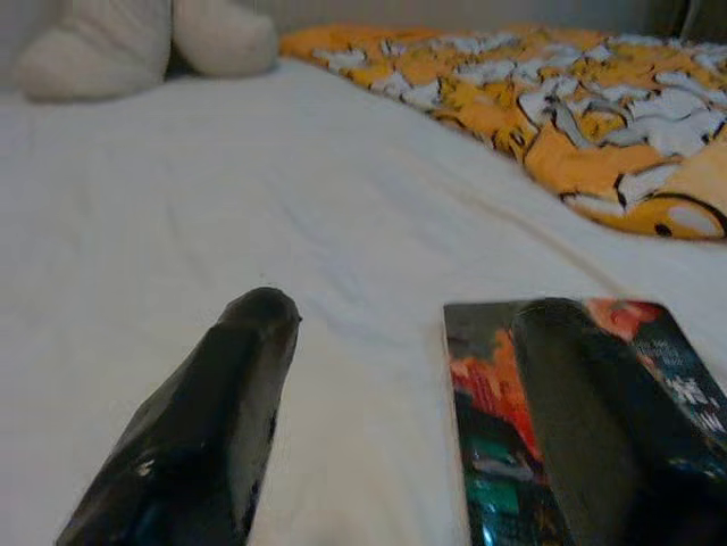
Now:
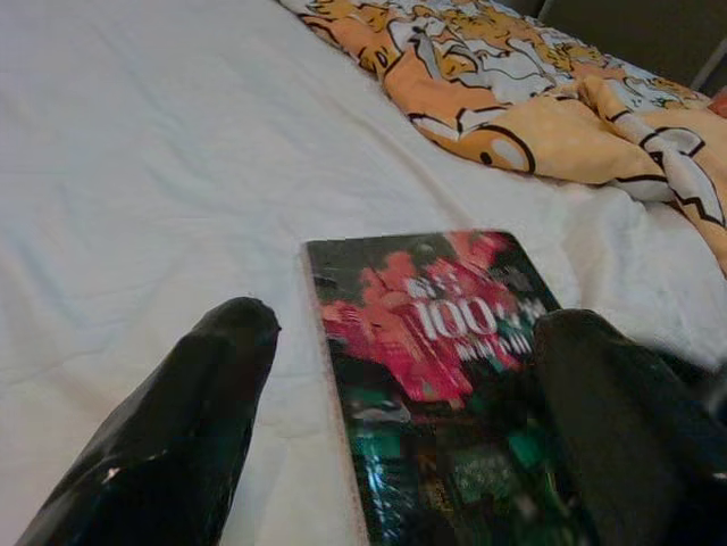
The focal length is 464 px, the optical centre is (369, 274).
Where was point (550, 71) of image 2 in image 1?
[718, 98]
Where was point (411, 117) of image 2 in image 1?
[562, 197]
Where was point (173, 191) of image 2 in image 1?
[336, 334]
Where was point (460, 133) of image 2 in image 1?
[624, 206]
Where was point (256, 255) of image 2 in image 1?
[426, 401]
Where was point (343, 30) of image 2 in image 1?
[472, 116]
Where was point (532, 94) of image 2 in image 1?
[704, 137]
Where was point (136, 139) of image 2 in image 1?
[298, 281]
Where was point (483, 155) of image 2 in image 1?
[659, 227]
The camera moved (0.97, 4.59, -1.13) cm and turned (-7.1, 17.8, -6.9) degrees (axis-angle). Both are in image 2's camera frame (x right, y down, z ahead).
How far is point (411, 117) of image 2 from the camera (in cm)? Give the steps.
Same point in image 1: (562, 197)
Lens distortion: small
Corrected for the turn = (562, 197) rotated by (7.1, -17.8, 6.9) degrees = (421, 159)
Parallax in y = 159 - 117 = 42 px
Pixels from centre = 159 - 274 = -115 px
Depth = (focal length * move down - pixels from centre * move ahead) / parallax = (464 * 4.59 - (-115) * (-1.13)) / 42 = (2129.76 - 129.95) / 42 = 1999.81 / 42 = 47.6 cm
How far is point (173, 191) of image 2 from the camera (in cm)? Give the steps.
Same point in image 1: (336, 334)
Lens distortion: small
Corrected for the turn = (336, 334) rotated by (7.1, -17.8, 6.9) degrees = (180, 264)
Parallax in y = 264 - 191 = 73 px
Pixels from centre = 264 - 274 = -10 px
Depth = (focal length * move down - pixels from centre * move ahead) / parallax = (464 * 4.59 - (-10) * (-1.13)) / 73 = (2129.76 - 11.3) / 73 = 2118.46 / 73 = 29.0 cm
